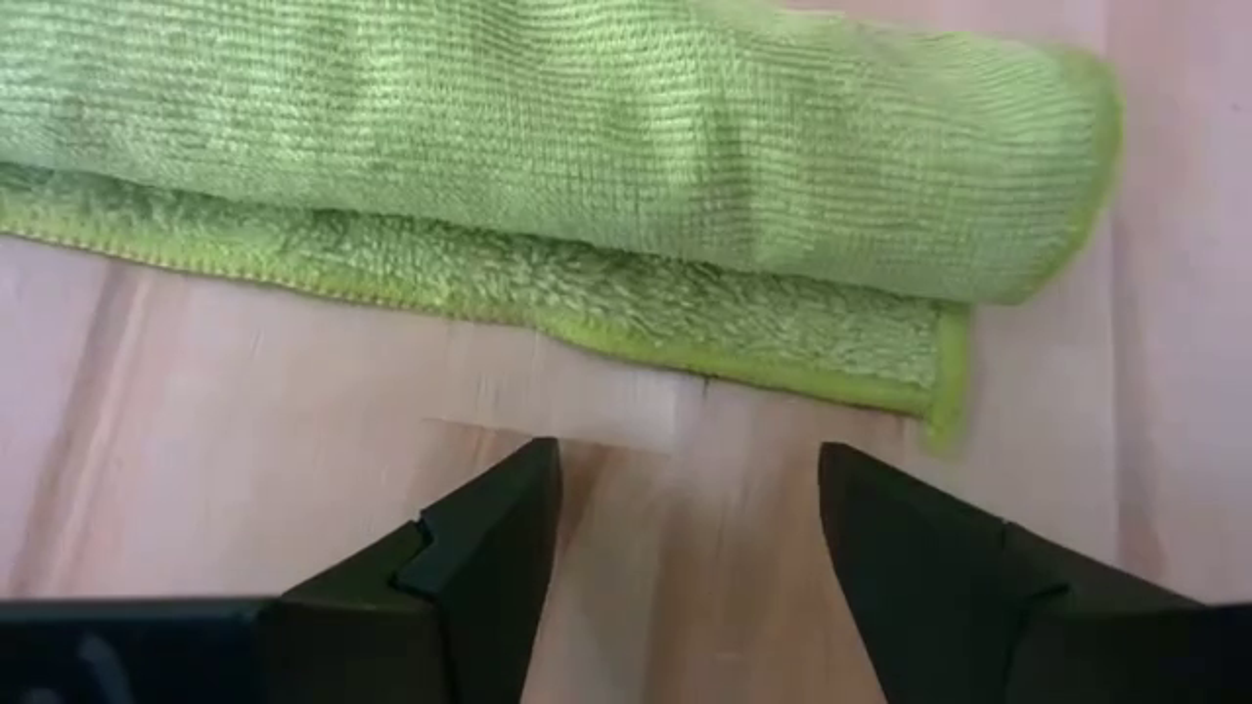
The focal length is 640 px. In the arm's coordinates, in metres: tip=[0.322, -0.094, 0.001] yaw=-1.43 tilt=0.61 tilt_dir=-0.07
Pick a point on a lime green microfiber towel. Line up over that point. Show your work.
Lime green microfiber towel: pixel (732, 192)
Going straight down, the gripper lands at: (690, 468)
Gap right in the picture ≈ 0.001 m
Gap up in the picture ≈ 0.038 m
Picture right, in the arm's axes = (cos(yaw), sin(yaw)) = (cos(-1.43), sin(-1.43)) = (0.140, -0.990)
Picture up, in the arm's axes = (-sin(yaw), cos(yaw)) = (0.990, 0.140)
Move = gap right * picture right + gap up * picture up = 0.001 * (0.140, -0.990) + 0.038 * (0.990, 0.140) = (0.038, 0.004) m
New position = tip + move = (0.322, -0.094) + (0.038, 0.004) = (0.360, -0.090) m
Length of the move = sqrt(0.038^2 + 0.004^2) = 0.038 m
Lined up already (within 0.02 m)? 0.038 >= 0.02, so no
